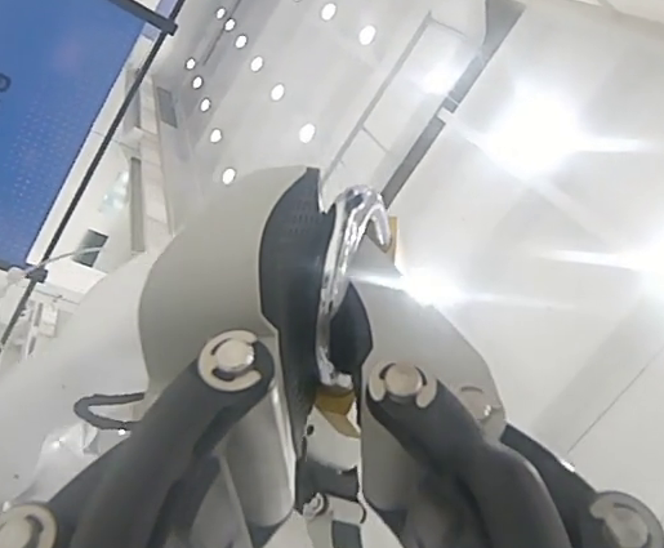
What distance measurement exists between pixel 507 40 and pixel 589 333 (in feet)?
11.240

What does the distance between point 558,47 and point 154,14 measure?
4901 millimetres

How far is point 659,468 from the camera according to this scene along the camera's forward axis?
496.0 centimetres

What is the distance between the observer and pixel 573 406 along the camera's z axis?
575.2 centimetres

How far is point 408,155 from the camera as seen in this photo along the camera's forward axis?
763.1cm

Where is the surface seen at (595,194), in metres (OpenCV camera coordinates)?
(2.550, -0.772, 5.877)

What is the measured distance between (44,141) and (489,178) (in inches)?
192.13

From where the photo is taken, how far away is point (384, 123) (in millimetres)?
7839

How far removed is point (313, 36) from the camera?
8.689m

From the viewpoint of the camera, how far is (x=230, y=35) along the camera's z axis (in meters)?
9.426

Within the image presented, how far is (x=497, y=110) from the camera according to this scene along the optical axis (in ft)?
22.339

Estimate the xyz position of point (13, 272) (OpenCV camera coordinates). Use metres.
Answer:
(-1.753, -0.007, 3.404)

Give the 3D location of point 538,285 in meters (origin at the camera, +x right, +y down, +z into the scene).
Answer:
(2.066, 0.115, 6.156)

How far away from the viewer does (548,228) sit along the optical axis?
6163 mm

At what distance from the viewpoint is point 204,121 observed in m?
9.334
